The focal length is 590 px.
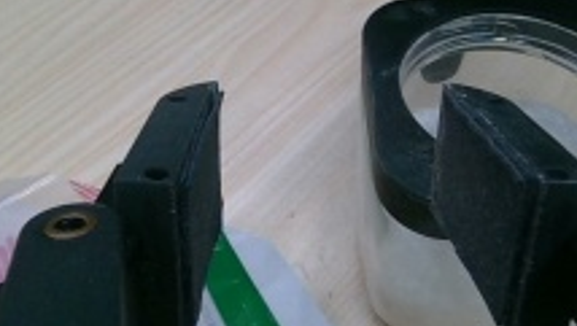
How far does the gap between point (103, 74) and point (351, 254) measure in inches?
5.93

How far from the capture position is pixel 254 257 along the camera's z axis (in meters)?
0.166

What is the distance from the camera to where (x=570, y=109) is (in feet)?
0.541

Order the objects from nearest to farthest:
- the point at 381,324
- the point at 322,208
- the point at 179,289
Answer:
the point at 179,289 → the point at 381,324 → the point at 322,208

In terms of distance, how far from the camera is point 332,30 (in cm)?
28.7

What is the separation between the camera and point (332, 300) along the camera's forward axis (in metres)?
0.202

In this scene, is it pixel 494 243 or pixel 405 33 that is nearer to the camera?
pixel 494 243

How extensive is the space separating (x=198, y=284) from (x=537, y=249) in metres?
0.048

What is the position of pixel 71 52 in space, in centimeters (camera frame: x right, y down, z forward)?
(-10.9, -5.6, 29.1)

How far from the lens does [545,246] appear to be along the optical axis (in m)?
0.078

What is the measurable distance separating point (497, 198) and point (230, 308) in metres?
0.089

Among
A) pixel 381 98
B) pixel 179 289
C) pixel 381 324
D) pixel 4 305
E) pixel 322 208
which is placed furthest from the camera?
pixel 322 208

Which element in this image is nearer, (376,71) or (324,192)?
(376,71)

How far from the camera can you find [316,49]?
28.0 cm

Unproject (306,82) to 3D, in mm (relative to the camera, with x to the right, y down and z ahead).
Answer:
(8, -37, 266)

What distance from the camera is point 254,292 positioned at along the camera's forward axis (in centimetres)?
15.7

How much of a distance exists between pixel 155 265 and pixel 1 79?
241mm

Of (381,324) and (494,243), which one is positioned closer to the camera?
(494,243)

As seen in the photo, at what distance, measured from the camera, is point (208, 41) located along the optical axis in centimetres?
28.9

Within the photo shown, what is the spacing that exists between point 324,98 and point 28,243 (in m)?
0.199

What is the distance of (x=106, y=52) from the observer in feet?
0.946

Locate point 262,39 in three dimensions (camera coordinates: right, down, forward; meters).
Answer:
(-0.013, -0.061, 0.287)

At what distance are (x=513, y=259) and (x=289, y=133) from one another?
6.80 inches
